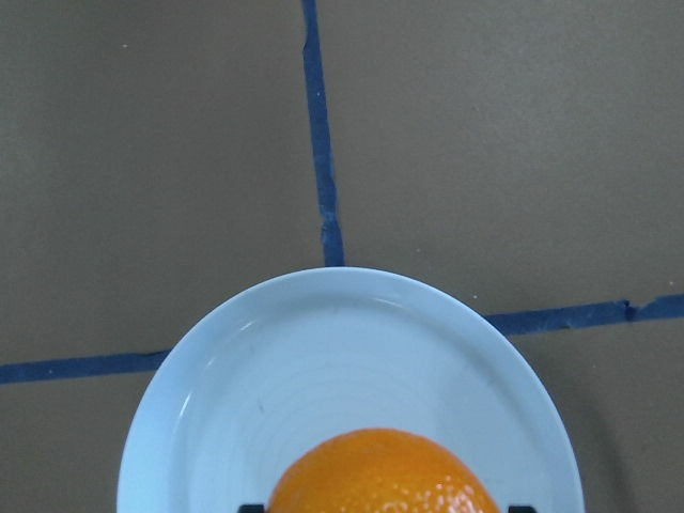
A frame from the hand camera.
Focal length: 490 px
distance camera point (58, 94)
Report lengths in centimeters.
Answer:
28.8 centimeters.
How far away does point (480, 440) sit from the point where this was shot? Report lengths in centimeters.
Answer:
20.8 centimeters.
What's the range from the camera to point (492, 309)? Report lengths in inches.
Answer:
8.8 inches.
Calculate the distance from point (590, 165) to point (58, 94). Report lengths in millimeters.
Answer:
293 millimeters.
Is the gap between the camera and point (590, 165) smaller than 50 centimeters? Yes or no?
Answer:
Yes.
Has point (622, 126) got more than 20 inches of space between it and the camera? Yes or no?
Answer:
No.
